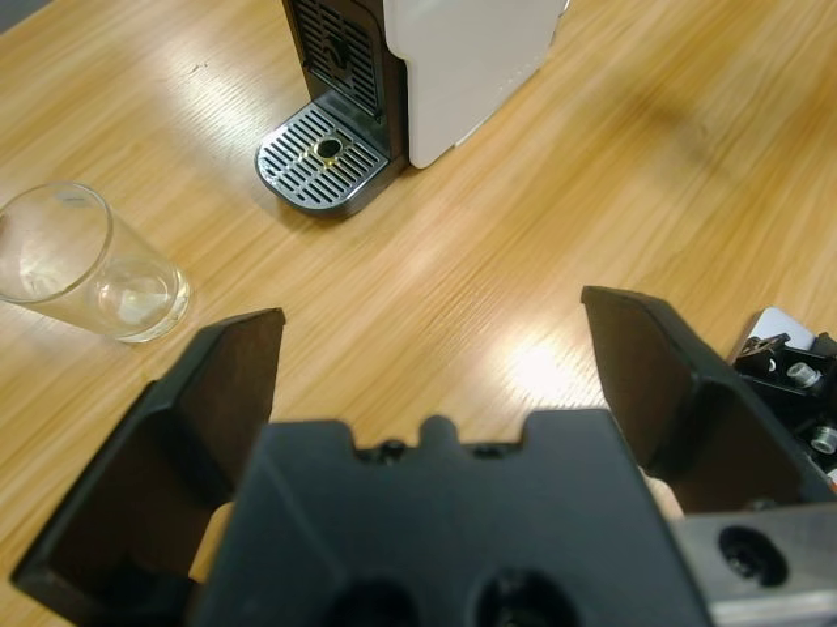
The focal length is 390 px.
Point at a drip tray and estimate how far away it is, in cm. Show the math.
Location: (311, 160)
Edges: (283, 198), (347, 127)
Size in the image = √((347 - 283)² + (198 - 127)²) = 96 px
True size ≈ 7.5 cm
Distance from the camera = focal length · true size / size in the image = 390 · 7.5 / 96 = 30.5 cm
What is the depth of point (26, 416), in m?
0.25
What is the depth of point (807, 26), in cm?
40.6
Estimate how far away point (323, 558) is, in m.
0.04
